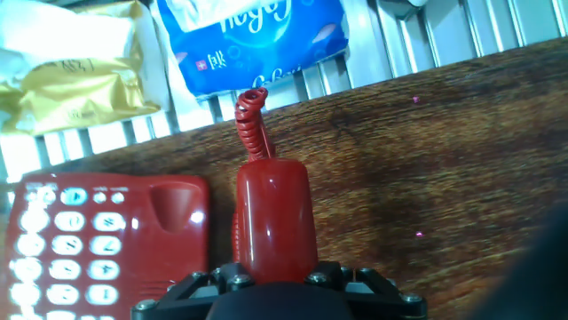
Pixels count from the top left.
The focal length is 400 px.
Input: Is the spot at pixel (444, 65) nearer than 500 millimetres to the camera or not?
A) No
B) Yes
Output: B)
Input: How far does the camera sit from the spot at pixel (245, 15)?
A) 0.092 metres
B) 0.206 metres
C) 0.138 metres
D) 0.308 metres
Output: D)
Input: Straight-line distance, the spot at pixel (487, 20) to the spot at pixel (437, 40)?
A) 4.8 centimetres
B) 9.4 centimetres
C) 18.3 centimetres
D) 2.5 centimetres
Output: A)
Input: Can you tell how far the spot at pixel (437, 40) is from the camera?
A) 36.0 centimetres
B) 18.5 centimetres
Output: A)
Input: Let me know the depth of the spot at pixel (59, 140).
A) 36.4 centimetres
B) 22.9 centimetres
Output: A)
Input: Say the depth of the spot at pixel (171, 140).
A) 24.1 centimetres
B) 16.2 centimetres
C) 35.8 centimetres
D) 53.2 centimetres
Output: C)
